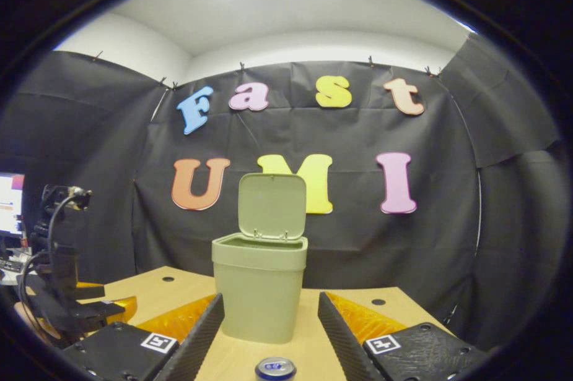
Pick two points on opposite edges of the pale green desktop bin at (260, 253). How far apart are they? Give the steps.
Physical span: about 19.3 cm
Edge pixels: (211, 253), (305, 260)
Span in the image = sqrt((305 - 211)^2 + (260 - 253)^2) = 94 px
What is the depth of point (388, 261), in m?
0.742
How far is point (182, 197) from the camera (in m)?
0.940
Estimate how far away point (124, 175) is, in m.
0.873
